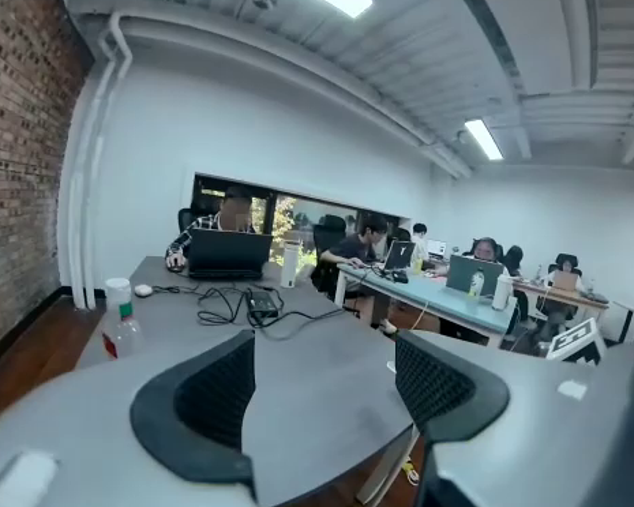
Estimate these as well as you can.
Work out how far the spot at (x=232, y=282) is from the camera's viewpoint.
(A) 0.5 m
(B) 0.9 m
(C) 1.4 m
B
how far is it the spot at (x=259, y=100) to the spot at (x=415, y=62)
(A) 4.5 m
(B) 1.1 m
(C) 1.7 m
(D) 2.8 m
C
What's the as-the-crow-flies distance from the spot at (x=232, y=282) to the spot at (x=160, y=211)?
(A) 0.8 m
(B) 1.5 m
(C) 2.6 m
B
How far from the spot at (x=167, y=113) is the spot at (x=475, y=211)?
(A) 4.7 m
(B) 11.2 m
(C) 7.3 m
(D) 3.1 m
A
